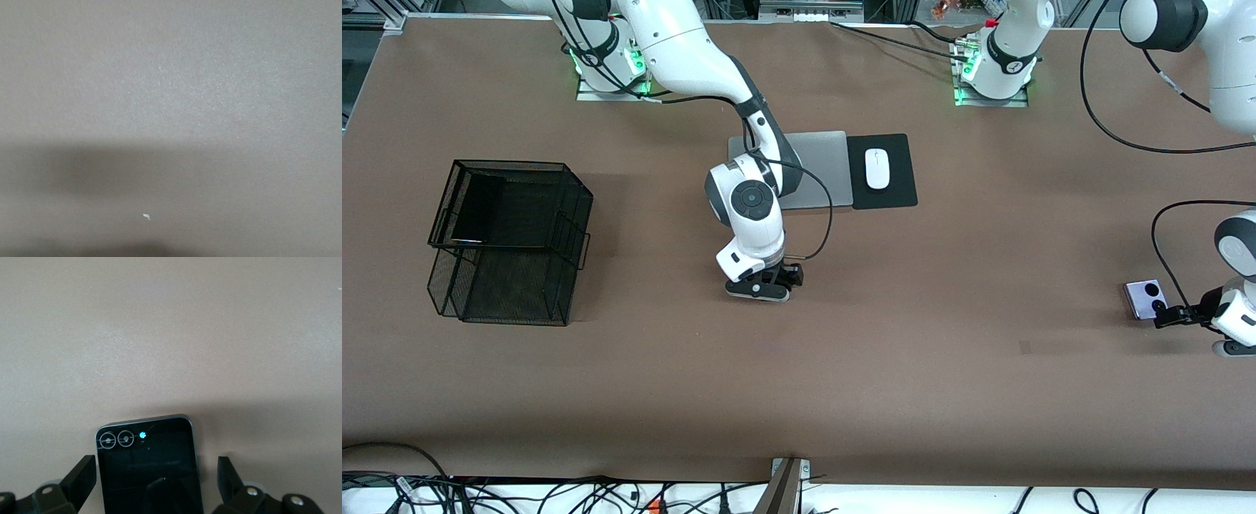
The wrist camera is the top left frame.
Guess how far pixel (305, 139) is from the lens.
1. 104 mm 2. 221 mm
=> 2
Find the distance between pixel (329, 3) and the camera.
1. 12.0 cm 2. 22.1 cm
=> 2
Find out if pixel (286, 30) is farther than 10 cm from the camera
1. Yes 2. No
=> 1
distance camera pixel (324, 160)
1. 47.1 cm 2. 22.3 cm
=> 2
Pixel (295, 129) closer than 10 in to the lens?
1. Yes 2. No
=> 1
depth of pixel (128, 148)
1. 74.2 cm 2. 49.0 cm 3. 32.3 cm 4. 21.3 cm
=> 4
